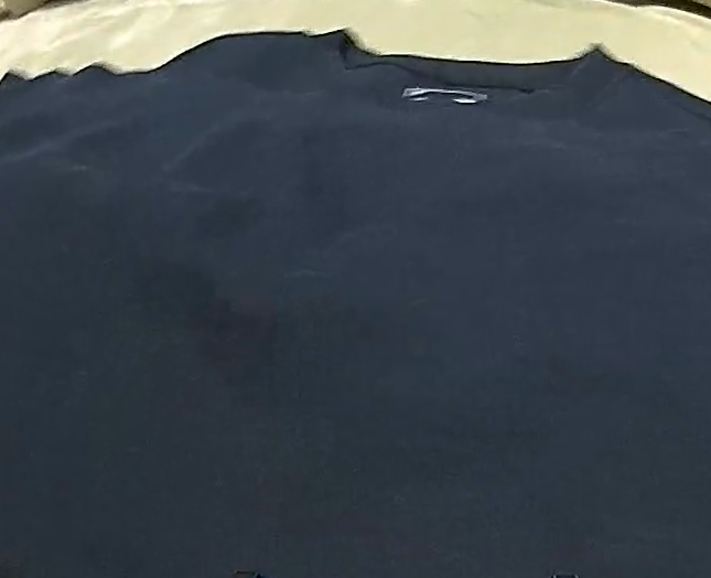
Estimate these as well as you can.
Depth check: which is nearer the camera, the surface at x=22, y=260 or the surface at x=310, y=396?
Checking the surface at x=22, y=260 against the surface at x=310, y=396, the one with less depth is the surface at x=310, y=396.

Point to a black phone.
I can't find the black phone in this picture.

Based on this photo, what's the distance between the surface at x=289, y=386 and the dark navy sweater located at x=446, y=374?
Going straight from the surface at x=289, y=386 to the dark navy sweater located at x=446, y=374 covers 4.2 centimetres.

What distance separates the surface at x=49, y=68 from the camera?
The surface at x=49, y=68 is at a depth of 49.1 centimetres.

